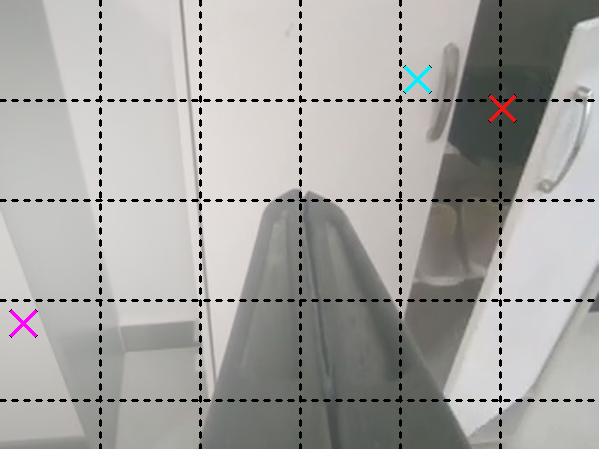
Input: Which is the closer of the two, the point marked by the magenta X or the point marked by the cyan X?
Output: The point marked by the cyan X
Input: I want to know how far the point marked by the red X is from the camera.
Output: About 0.63 m
